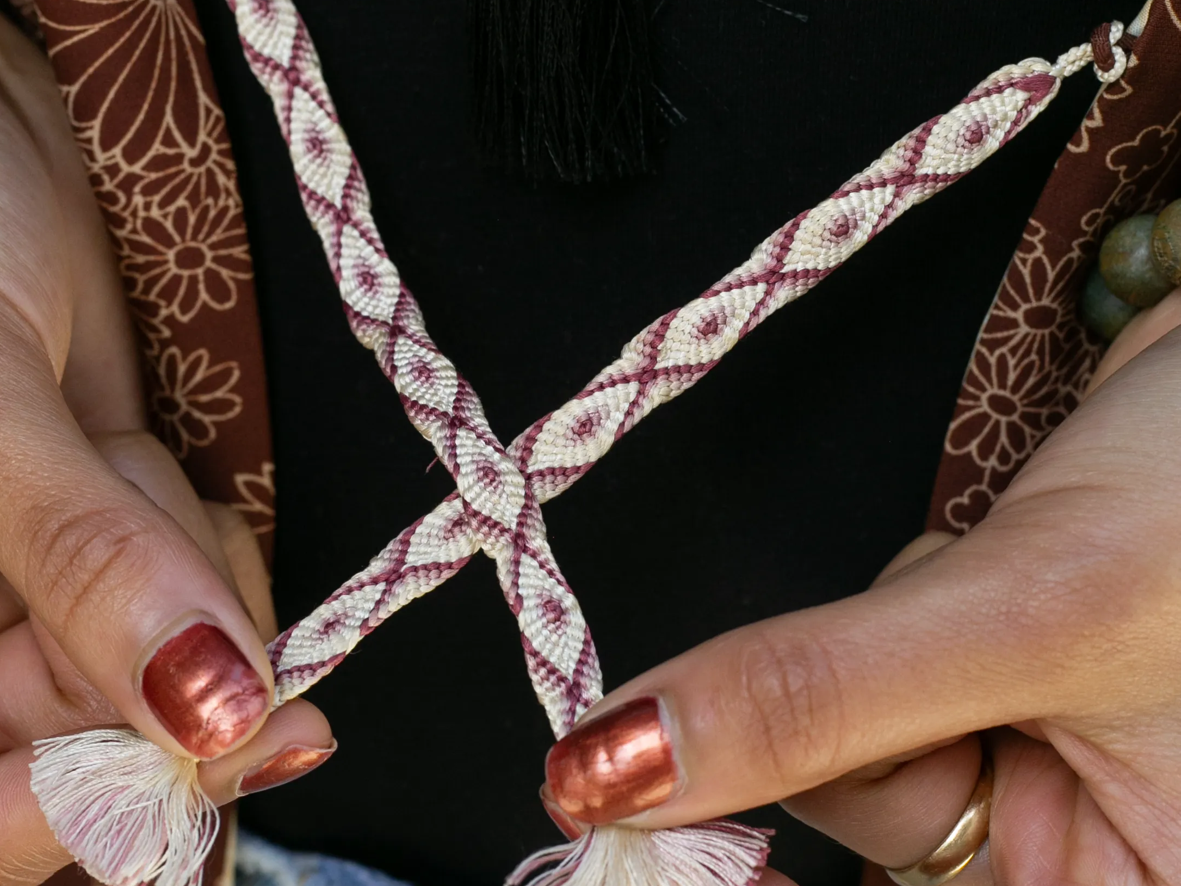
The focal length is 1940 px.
The cream and maroon woven cord seen at (533, 460) — depth, in cm? Number only. Answer: 27.2
